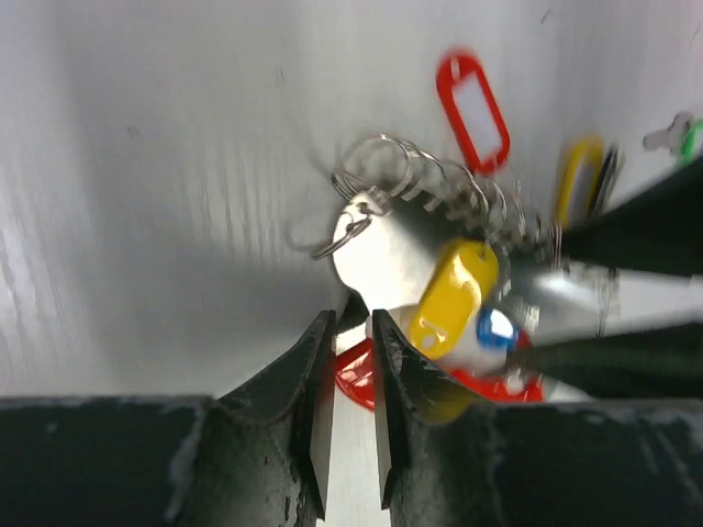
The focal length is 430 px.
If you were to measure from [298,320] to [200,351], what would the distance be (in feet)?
0.106

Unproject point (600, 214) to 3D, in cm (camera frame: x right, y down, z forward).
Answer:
(10.4, -2.1, 18.2)

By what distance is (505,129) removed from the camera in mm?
177

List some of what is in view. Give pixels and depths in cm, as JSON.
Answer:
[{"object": "blue tag", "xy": [497, 327], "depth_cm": 19.3}, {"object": "yellow tag", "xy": [456, 291], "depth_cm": 16.1}]

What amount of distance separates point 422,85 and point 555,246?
0.324 ft

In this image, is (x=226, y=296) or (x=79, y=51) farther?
(x=226, y=296)

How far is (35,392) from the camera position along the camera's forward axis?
107mm

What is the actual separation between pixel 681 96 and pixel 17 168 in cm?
31.9

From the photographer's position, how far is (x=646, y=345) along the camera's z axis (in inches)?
5.08

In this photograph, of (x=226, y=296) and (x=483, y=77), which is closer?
(x=226, y=296)

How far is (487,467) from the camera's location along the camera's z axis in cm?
3.2

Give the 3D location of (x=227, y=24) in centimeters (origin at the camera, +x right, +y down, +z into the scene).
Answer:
(-3.5, -6.3, 11.3)

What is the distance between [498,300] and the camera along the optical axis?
19.0 cm

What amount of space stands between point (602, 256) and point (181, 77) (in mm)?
180

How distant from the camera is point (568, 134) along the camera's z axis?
0.658 feet

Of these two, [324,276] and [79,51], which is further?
[324,276]

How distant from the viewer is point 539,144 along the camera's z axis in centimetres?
19.1

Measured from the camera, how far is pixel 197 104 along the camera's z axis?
113 mm
